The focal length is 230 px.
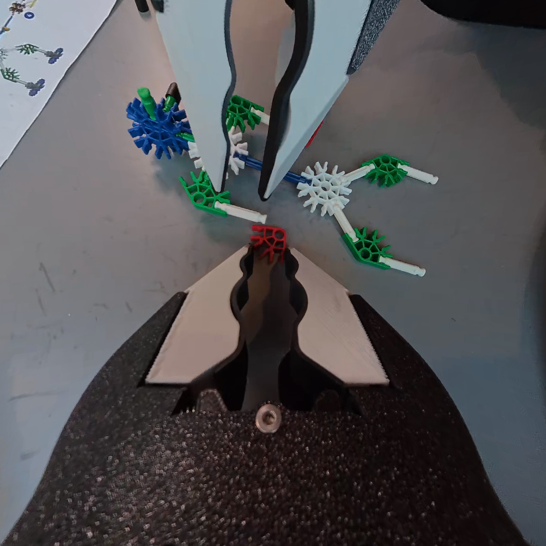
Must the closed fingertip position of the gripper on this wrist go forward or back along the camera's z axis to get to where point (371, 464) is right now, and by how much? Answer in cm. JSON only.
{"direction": "back", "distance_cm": 10.7}

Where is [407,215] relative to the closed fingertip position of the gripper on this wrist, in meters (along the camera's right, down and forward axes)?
(0.100, -0.028, 0.018)

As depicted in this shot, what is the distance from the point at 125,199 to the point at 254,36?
177 mm

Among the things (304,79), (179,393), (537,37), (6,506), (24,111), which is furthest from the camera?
(537,37)

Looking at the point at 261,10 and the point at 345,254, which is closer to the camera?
the point at 345,254

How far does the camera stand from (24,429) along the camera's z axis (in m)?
0.12

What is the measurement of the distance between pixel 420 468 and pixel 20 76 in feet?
1.00

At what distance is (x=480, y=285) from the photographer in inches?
6.43

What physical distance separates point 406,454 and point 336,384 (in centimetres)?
2.1

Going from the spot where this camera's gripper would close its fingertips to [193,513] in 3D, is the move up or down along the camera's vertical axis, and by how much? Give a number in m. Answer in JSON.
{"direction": "down", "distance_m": 0.056}

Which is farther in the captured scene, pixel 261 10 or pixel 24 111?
pixel 261 10

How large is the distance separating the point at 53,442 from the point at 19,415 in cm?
2.4

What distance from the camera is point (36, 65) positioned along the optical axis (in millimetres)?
170

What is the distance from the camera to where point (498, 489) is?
5.34 inches

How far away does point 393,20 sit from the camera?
211 millimetres

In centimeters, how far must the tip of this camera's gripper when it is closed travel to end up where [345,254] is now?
5.1

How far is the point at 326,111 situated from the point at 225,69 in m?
0.05

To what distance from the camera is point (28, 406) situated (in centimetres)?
12.5

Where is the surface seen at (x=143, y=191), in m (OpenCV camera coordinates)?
(-0.089, -0.056, 0.157)

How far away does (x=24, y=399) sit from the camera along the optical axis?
0.13 metres

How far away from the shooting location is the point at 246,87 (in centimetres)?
18.3

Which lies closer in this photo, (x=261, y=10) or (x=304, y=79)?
(x=304, y=79)

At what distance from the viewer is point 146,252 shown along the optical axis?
0.489 ft

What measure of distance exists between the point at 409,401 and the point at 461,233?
16.5 cm

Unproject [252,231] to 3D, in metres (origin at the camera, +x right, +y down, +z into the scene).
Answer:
(-0.014, -0.029, 0.158)

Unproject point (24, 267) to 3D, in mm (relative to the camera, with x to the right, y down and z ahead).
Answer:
(-152, -3, 140)

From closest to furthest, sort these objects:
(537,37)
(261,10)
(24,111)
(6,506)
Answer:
(6,506), (24,111), (261,10), (537,37)
